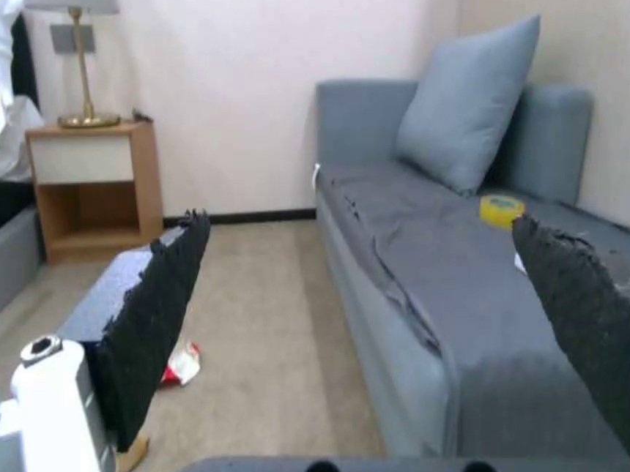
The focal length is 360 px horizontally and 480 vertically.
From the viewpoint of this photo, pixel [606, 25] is 104 cm away.
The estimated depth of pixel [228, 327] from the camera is 122 cm.
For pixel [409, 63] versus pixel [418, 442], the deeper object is pixel [409, 63].
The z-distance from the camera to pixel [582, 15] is 113 cm.
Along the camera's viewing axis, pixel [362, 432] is 86 cm out.
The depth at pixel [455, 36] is 189 cm.
